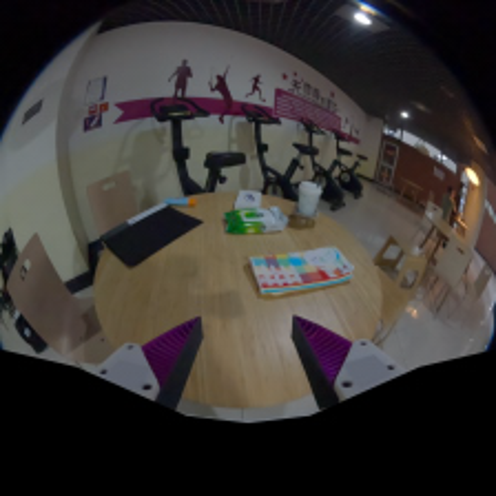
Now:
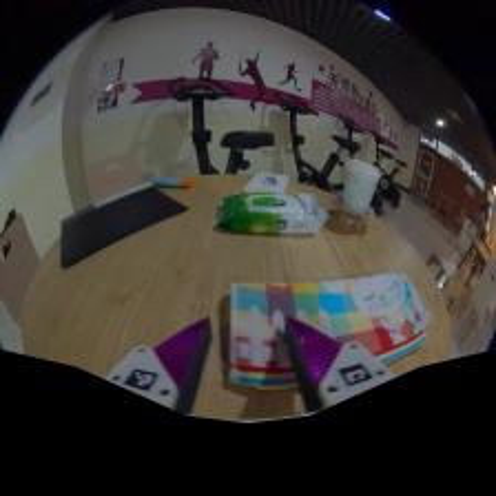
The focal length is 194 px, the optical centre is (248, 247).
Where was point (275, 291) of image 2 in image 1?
[268, 258]
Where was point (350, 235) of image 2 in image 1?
[304, 229]
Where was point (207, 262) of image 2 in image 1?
[229, 250]
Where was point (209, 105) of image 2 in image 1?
[185, 124]
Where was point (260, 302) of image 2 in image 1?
[263, 262]
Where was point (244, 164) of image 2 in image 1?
[222, 179]
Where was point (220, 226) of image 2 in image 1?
[228, 231]
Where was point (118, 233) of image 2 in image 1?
[164, 240]
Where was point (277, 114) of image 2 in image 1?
[244, 124]
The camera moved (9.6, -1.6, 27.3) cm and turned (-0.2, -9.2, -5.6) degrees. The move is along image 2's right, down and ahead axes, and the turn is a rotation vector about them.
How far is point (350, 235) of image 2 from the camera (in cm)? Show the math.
In image 1: (304, 229)
Lens distortion: too large to triangulate
Estimated depth ~ 38.6 cm
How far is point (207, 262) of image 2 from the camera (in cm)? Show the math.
In image 1: (229, 250)
Lens distortion: small
With the camera's turn undone = (229, 250) rotated by (0.2, 9.2, 5.6) degrees = (260, 249)
Parallax in x = 260 - 207 = 53 px
Pixels from centre = 260 - 248 = 12 px
Depth = (focal length * move right - pixels from centre * move ahead) / parallax = (194 * 9.6 - 12 * 27.3) / 53 = (1862.4 - 327.6) / 53 = 1534.8 / 53 = 29.0 cm
